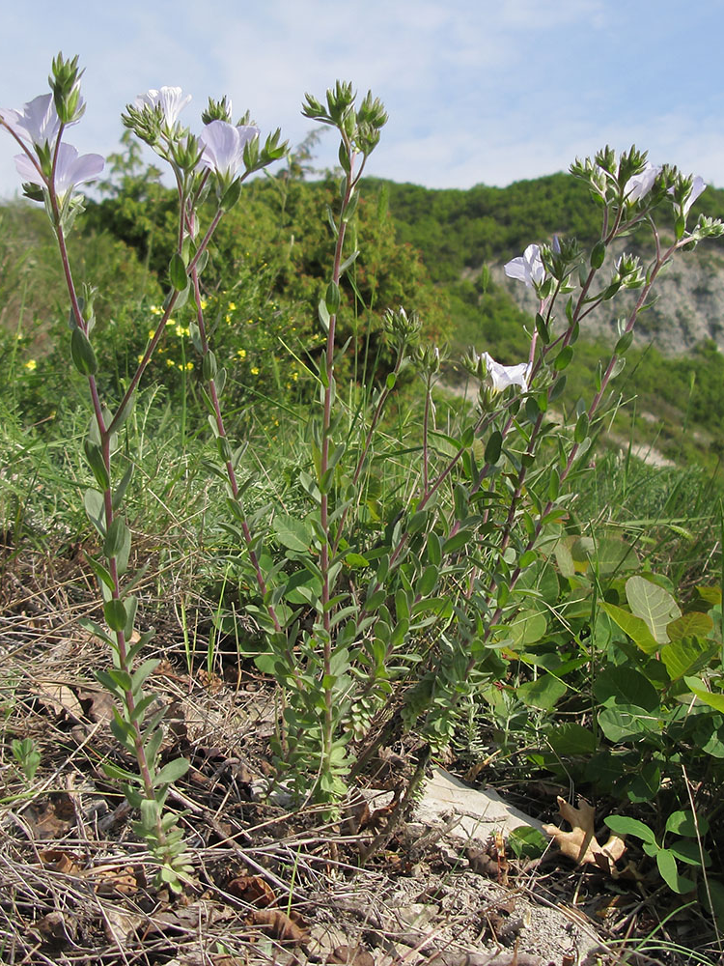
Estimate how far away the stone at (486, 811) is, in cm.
75.1
